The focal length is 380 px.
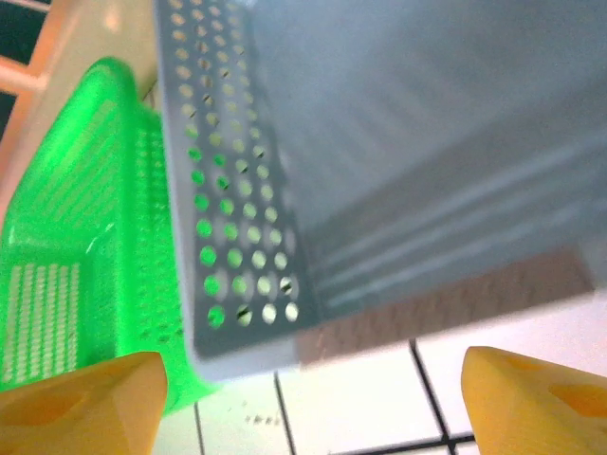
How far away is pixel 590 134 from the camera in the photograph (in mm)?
138

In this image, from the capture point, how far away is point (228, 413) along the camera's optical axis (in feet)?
0.880

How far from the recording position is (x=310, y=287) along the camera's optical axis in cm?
21.9

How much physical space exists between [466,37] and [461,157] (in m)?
0.058

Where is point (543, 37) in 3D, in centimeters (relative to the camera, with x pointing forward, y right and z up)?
(15.3, 9.9, 8.0)

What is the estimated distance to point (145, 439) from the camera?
0.084 meters

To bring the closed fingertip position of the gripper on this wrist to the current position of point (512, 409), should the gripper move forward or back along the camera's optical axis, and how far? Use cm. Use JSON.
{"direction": "back", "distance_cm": 2.2}

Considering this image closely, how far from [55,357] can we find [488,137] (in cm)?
50.3

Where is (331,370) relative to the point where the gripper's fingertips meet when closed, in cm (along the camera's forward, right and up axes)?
(11.8, 1.4, -4.4)

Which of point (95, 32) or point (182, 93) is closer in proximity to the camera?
point (182, 93)

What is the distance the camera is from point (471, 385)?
0.289ft

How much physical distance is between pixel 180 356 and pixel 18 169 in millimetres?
447

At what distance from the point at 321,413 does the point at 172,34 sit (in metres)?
0.244

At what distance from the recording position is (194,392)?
0.228 m

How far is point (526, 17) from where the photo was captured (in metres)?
0.158

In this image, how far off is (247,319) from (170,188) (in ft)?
0.251

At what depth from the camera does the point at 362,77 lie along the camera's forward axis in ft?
0.699

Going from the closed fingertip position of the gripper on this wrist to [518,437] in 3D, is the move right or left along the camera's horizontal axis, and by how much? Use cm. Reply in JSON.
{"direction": "right", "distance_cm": 3.9}

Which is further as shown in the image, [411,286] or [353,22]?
[353,22]

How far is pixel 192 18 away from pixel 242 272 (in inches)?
7.01

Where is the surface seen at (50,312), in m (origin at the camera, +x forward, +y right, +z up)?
(0.451, -0.307, -0.098)

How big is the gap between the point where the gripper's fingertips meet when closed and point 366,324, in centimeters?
1.9

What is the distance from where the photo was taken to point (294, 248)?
0.226 meters

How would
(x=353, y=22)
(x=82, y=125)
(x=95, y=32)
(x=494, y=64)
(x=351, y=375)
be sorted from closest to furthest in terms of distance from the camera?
(x=494, y=64)
(x=351, y=375)
(x=353, y=22)
(x=82, y=125)
(x=95, y=32)

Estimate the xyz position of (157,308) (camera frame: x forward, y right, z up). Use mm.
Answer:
(195, -76, -40)

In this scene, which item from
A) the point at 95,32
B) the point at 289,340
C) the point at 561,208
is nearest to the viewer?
the point at 289,340

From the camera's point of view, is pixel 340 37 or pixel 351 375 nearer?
pixel 351 375
